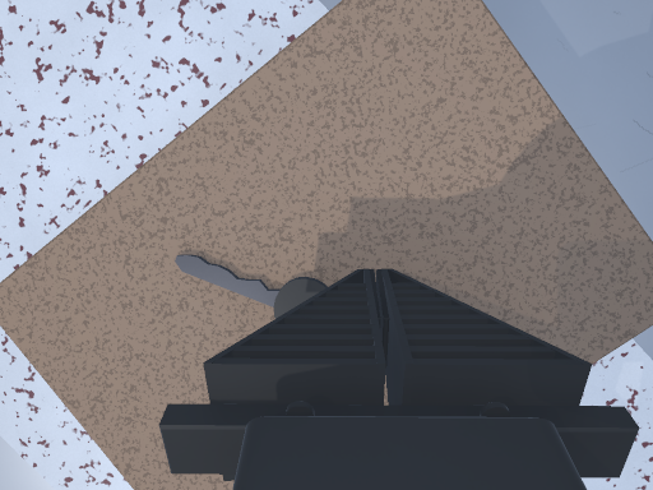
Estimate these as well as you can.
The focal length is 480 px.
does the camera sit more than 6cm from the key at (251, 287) Yes.
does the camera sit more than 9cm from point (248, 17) Yes.
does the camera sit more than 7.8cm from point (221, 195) Yes.
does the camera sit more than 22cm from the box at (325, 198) No.
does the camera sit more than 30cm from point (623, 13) No.
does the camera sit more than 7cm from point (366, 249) Yes.
